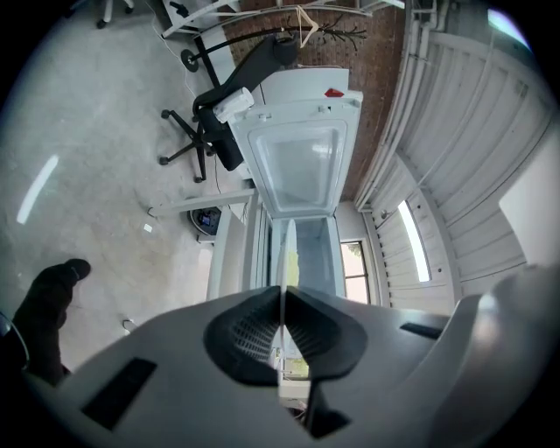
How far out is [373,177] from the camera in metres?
2.154

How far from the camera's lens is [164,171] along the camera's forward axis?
0.694 m

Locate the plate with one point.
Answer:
(284, 268)

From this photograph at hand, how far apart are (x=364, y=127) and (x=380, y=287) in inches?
119.79

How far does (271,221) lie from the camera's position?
481mm

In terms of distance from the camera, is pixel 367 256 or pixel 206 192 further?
pixel 367 256

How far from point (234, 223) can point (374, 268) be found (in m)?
3.153

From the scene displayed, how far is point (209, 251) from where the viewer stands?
1.123 metres

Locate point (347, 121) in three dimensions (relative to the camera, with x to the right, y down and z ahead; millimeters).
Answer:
(113, -171, 179)

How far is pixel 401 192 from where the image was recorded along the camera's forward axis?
1831 millimetres

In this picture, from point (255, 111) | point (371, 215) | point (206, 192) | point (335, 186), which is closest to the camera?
point (255, 111)

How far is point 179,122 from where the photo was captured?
2.171ft

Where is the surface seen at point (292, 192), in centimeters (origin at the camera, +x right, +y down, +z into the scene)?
(3.1, -7.9, 35.2)

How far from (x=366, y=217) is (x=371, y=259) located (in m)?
1.029

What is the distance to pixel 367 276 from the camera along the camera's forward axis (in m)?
2.574

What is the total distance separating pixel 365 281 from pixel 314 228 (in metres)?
2.982

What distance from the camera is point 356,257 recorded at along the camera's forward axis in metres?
2.803

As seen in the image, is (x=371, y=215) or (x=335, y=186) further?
(x=371, y=215)
